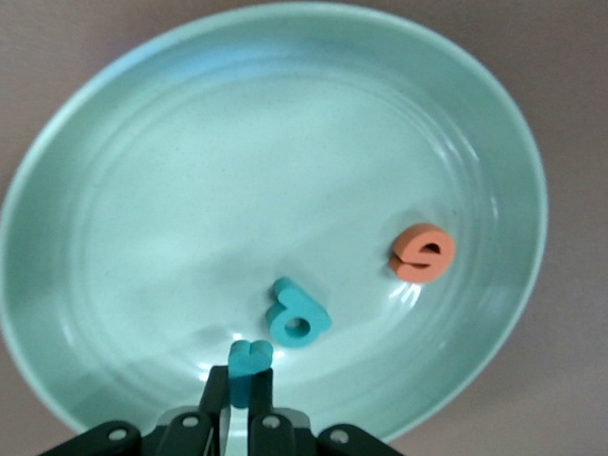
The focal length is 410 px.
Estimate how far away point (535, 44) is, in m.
0.145
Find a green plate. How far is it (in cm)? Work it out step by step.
Position in the image: (140, 199)
Opposite edges: (2, 210), (545, 229)
Apparent size = √((545 − 2)² + (229 − 210)²) = 543 px
Actual size ≈ 18.2 cm
Depth = focal length × actual size ÷ apparent size = 410 × 18.2 ÷ 543 = 13.7 cm
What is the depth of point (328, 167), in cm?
15.2
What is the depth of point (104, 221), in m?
0.147
